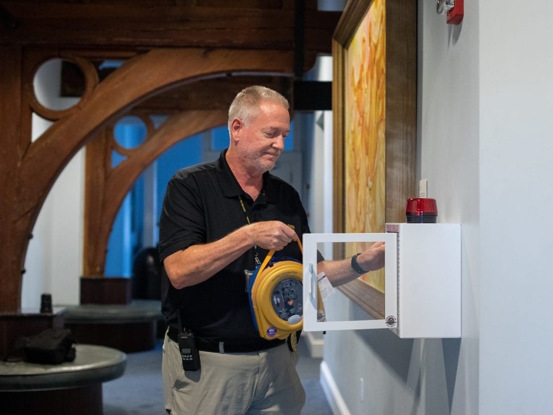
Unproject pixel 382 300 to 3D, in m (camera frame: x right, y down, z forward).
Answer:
(0.34, 0.30, 2.26)

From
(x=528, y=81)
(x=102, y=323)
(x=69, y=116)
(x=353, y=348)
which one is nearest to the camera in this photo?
(x=528, y=81)

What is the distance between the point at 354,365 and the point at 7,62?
9.34 feet

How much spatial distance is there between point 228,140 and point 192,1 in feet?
22.2

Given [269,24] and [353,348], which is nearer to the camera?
[353,348]

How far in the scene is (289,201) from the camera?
7.14ft

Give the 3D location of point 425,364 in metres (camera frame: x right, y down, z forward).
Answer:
(0.45, 0.48, 2.13)

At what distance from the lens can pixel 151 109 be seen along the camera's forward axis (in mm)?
7840

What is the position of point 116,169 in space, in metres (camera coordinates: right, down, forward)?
(-1.78, -0.43, 7.87)

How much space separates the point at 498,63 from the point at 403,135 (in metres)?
0.63

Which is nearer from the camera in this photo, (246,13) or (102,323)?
(246,13)

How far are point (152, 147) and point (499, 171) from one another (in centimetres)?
655

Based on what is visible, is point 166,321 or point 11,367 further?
point 11,367

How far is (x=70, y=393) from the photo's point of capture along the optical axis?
407 cm

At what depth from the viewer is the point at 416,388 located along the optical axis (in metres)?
2.27

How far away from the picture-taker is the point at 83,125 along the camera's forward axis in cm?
451

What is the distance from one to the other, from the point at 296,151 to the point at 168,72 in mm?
5624

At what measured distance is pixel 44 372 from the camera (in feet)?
12.7

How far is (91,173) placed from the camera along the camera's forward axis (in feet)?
26.1

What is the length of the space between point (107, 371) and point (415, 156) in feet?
8.52

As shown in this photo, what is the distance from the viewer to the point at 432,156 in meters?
2.04

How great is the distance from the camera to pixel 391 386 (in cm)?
269

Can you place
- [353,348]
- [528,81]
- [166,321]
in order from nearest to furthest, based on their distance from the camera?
[528,81] → [166,321] → [353,348]
